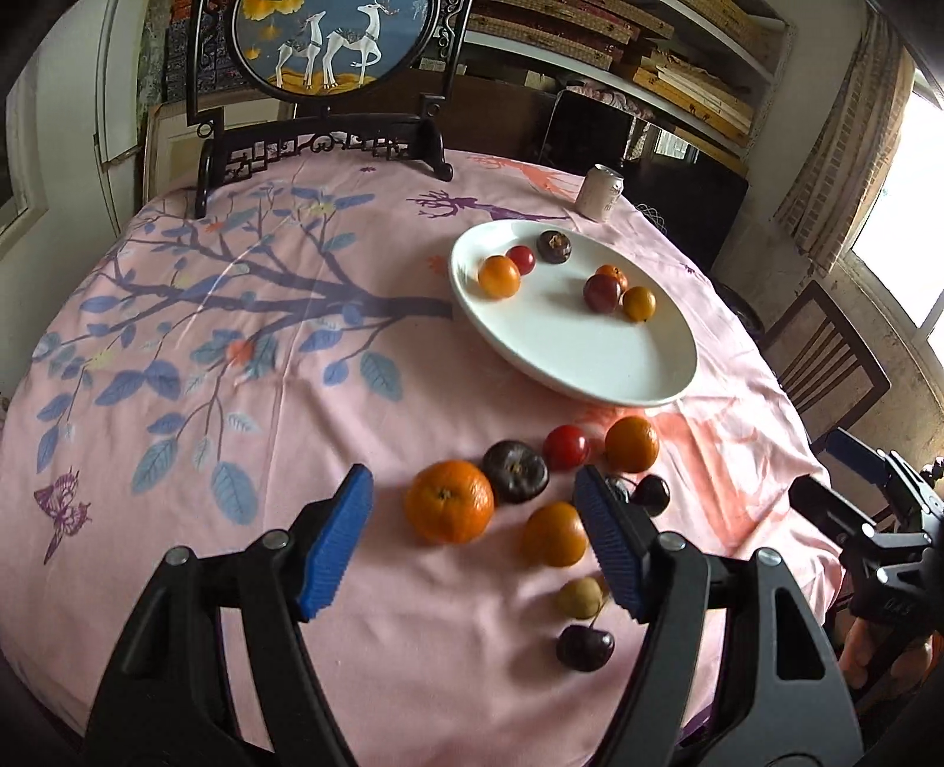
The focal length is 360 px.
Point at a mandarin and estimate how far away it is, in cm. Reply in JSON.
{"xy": [448, 501], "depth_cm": 16.8}
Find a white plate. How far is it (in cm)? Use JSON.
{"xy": [595, 371], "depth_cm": 29.1}
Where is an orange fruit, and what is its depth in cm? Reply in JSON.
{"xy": [499, 275], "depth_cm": 30.1}
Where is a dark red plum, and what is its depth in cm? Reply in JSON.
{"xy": [602, 292], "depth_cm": 32.8}
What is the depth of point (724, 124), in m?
0.959
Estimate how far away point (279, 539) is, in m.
0.072
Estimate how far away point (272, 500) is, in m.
0.171
